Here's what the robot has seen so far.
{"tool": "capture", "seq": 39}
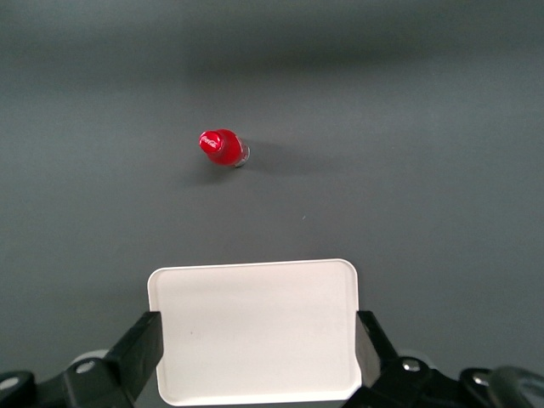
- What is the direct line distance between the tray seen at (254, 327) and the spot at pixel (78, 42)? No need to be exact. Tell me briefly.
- It's about 59 centimeters.
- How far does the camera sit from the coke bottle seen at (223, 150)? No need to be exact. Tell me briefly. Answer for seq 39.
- Looks like 42 centimeters.
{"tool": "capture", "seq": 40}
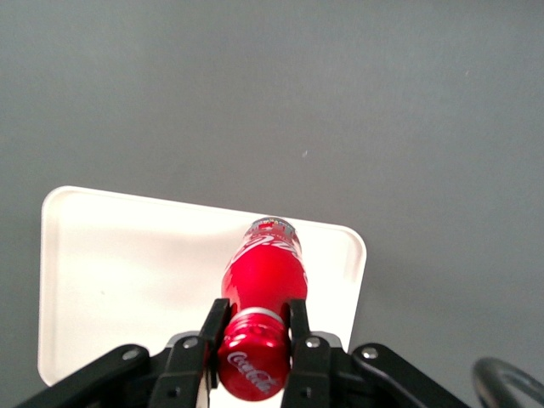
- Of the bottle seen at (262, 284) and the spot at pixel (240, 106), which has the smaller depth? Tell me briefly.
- I'd say the bottle seen at (262, 284).
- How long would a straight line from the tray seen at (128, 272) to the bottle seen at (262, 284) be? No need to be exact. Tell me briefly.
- Straight line: 29 centimeters.
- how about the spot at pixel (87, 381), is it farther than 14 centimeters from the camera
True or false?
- false
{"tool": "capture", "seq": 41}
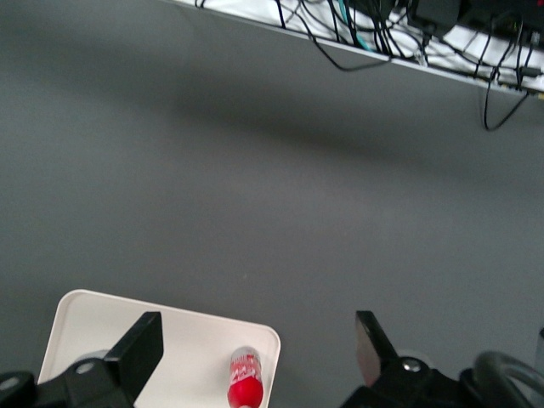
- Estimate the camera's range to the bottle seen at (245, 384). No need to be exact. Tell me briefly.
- About 45 centimeters from the camera.
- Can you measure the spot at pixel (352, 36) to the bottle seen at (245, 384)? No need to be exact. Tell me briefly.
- Around 61 centimeters, point to point.
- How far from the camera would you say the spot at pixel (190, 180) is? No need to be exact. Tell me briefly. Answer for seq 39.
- The depth is 58 centimeters.
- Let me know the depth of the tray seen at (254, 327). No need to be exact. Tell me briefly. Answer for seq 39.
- About 59 centimeters from the camera.
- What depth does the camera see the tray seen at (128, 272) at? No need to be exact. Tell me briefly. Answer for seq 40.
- Around 39 centimeters.
